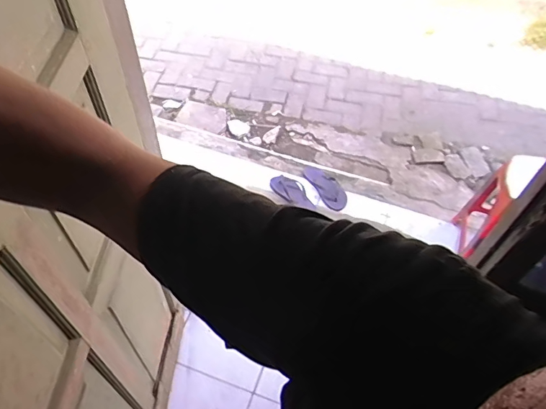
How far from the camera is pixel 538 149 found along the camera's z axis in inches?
79.38

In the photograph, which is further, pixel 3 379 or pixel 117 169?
pixel 3 379

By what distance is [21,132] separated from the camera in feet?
0.820

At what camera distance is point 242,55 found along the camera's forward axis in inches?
94.82

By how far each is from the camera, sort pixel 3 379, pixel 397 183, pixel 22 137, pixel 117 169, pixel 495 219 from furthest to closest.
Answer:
pixel 397 183, pixel 495 219, pixel 3 379, pixel 117 169, pixel 22 137

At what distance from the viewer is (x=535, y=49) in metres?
2.326

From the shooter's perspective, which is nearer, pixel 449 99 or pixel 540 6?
pixel 449 99

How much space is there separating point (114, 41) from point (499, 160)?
5.797 ft

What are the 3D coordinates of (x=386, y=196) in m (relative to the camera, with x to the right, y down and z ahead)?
(0.473, -0.032, 1.843)

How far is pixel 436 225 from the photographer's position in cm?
172.1

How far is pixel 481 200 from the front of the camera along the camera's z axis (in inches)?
65.13

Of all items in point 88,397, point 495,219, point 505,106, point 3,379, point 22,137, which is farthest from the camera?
point 505,106

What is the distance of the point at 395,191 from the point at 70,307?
1442mm

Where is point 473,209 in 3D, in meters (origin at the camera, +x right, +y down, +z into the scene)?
(0.766, 0.021, 1.688)

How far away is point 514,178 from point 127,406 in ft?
3.962

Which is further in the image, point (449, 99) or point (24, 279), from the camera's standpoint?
point (449, 99)

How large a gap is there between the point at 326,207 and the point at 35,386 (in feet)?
4.269

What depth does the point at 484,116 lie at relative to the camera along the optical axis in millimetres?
2087

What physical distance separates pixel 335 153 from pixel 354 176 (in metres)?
0.164

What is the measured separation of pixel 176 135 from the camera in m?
2.078

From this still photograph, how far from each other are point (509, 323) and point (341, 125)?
196.7 cm

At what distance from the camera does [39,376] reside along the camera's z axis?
2.034 ft

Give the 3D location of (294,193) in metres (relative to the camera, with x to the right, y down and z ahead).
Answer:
(0.085, -0.045, 1.772)
